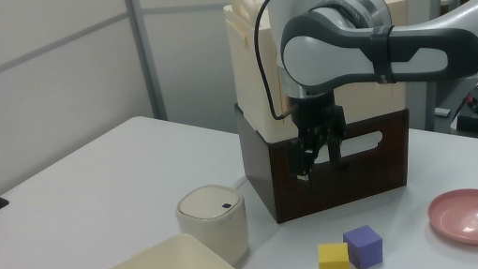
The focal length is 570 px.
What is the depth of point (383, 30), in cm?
67.0
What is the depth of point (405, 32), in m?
0.656
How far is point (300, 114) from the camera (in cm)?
89.7
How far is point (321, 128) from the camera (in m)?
0.939
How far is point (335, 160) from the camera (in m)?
1.025
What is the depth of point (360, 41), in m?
0.676
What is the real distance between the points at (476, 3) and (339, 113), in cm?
36.7
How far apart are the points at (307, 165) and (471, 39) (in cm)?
37.2
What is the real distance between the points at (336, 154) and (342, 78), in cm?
30.7
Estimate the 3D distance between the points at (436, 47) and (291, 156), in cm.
33.5
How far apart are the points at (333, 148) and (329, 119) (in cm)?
11.2
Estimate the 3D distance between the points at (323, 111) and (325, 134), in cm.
7.0
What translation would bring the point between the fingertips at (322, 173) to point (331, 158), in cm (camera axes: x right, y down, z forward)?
1.6, -2.8, 3.0
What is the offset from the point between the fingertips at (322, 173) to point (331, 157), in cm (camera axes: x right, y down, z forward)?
1.6, -2.9, 2.8
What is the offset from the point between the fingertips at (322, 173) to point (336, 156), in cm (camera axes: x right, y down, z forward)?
2.6, -3.2, 1.8
